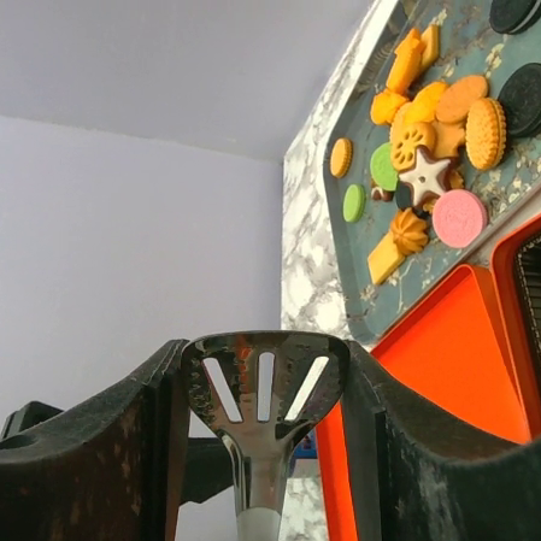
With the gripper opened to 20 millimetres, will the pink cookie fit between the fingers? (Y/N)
N
